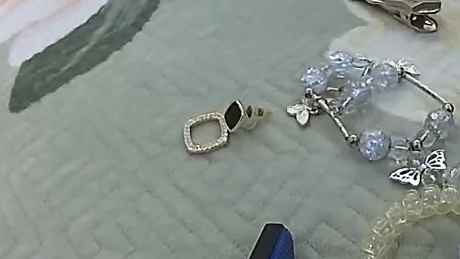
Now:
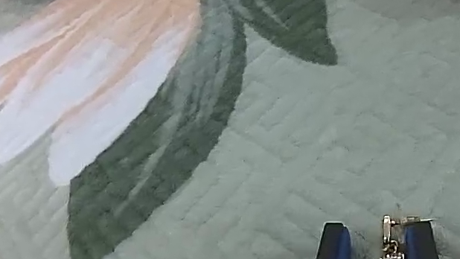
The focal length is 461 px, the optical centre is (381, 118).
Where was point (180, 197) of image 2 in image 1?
[94, 68]
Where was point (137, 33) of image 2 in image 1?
out of view
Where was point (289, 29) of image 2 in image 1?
out of view
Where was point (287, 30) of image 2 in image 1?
out of view
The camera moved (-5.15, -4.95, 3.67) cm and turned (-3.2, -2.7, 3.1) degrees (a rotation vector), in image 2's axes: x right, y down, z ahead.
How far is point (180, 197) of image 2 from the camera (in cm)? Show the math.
In image 1: (94, 68)
Lens distortion: too large to triangulate
Estimated depth ≈ 13.6 cm
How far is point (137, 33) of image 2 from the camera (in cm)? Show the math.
In image 1: out of view, so can't triangulate
Estimated depth ≈ 19.8 cm
